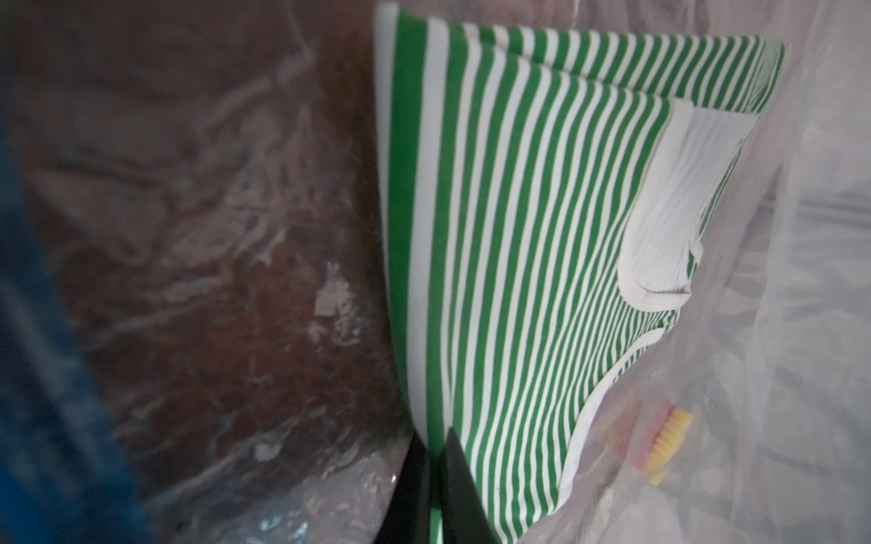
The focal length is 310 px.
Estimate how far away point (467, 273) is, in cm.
8.3
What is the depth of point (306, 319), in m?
0.064
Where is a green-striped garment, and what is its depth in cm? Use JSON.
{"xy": [560, 144], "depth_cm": 8.6}
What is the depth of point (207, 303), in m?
0.052
